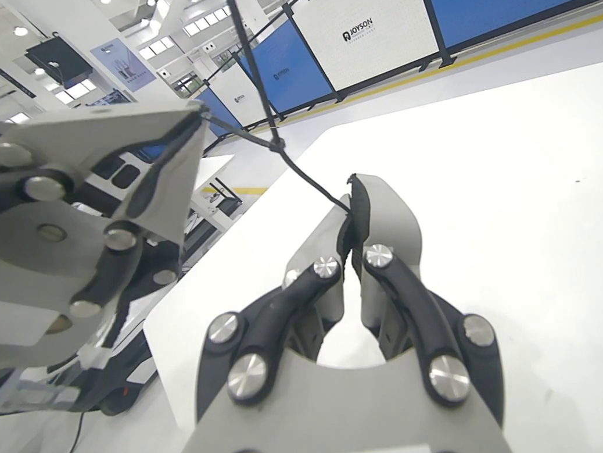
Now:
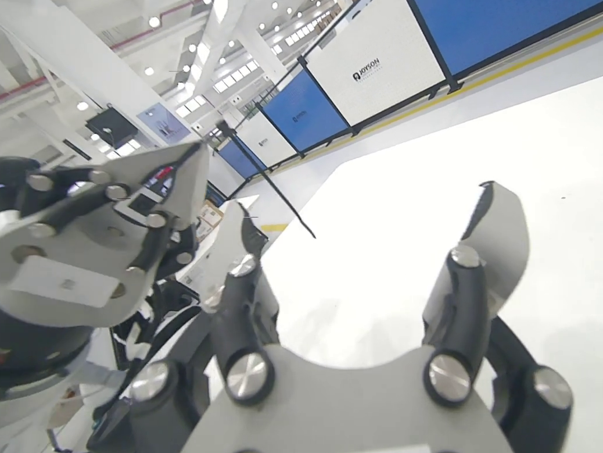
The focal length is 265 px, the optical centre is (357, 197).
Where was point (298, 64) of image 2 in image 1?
[282, 13]
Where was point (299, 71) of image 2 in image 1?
[283, 22]
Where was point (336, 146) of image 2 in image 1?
[319, 111]
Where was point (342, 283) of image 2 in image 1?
hidden
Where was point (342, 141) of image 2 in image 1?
[325, 106]
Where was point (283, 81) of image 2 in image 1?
[263, 32]
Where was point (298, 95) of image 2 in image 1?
[281, 50]
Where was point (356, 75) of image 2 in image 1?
[346, 35]
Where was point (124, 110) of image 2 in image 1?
[74, 42]
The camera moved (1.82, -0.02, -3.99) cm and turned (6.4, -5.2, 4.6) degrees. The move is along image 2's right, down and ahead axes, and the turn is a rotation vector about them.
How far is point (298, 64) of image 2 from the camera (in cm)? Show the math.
Same point in image 1: (282, 13)
Lens distortion: small
With the camera's turn undone = (282, 13) rotated by (-6.4, 5.2, -4.6) degrees = (299, 62)
Disparity in y = 62 − 64 = -2 px, too small to triangulate
Depth ≈ 293.5 cm
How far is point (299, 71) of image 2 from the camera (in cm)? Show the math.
Same point in image 1: (283, 22)
Lens distortion: small
With the camera's turn undone = (283, 22) rotated by (-6.4, 5.2, -4.6) degrees = (301, 70)
Disparity in x = 301 − 299 = 2 px, too small to triangulate
Depth ≈ 296.3 cm
